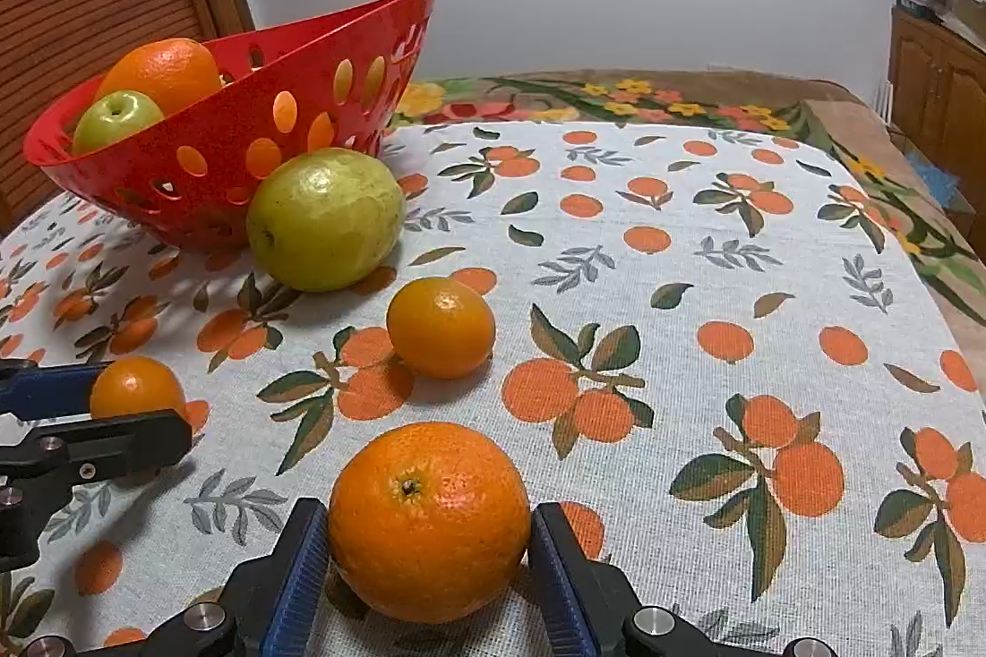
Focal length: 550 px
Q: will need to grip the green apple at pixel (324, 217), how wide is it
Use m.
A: roughly 0.063 m
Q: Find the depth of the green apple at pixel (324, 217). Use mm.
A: roughly 194 mm
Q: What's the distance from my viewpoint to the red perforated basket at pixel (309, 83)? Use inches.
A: roughly 7.5 in
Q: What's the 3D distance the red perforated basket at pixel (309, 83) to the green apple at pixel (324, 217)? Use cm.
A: roughly 5.6 cm
